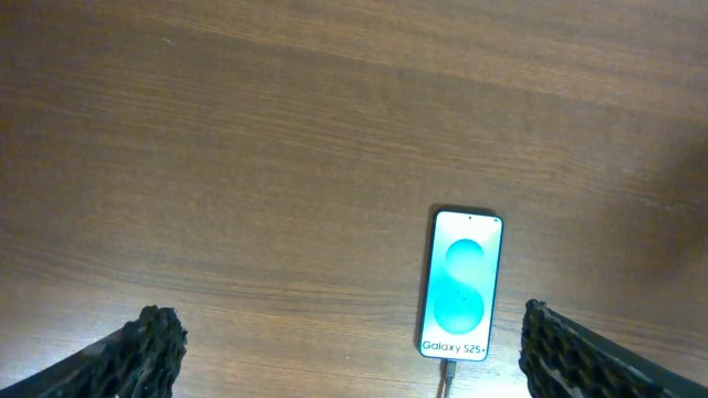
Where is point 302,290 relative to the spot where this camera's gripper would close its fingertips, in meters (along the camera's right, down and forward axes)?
(-0.054, 0.061, 0.283)

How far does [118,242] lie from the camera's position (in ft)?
1.192

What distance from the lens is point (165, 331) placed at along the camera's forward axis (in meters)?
0.088

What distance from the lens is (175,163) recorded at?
367 millimetres

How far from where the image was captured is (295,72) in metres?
0.376

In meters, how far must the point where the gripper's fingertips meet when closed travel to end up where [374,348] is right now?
0.316

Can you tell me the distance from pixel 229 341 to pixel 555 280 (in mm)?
361

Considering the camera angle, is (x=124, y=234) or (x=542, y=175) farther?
(x=542, y=175)

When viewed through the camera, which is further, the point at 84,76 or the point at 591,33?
the point at 591,33

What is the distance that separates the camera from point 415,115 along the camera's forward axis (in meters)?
0.386

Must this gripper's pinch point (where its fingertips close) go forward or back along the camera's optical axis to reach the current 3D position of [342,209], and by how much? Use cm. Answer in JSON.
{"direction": "forward", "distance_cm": 28.5}

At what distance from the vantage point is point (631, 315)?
1.334 ft

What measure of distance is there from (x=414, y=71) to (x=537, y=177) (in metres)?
0.179

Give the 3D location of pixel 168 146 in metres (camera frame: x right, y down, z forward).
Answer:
(-0.191, -0.055, 0.366)

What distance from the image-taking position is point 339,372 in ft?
1.252

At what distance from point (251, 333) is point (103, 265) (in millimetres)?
165

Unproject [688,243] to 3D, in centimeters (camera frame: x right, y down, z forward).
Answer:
(38.6, 5.1, 41.1)

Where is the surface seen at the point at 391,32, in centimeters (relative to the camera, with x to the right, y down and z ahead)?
(3.9, -17.9, 38.3)

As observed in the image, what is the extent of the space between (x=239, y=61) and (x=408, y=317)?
0.325 m

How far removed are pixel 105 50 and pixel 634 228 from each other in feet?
1.980

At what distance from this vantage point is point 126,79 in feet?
1.190

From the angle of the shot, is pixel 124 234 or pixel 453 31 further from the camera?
pixel 453 31

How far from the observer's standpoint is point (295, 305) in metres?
0.378

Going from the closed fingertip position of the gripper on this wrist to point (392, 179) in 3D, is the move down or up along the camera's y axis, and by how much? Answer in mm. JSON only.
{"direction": "up", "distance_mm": 55}

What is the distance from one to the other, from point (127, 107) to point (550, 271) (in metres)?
0.484
